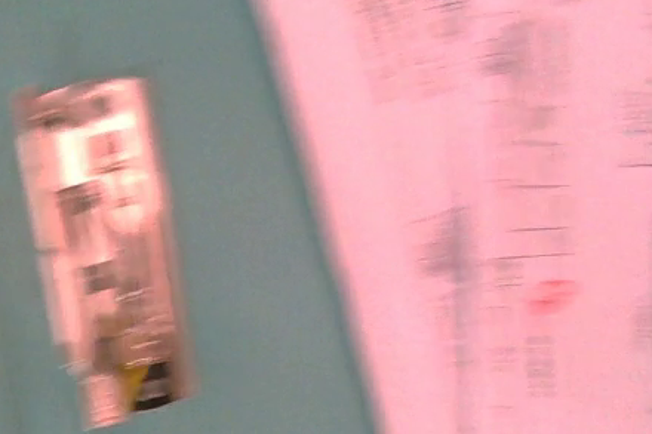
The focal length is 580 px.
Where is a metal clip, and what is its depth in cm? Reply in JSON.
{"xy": [101, 251], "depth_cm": 17.4}
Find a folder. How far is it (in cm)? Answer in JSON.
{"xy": [497, 251], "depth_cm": 20.8}
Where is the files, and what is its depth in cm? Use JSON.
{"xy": [534, 191], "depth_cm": 21.1}
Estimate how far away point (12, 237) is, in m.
0.17
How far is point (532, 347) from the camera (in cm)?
21.3
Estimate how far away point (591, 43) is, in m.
0.22
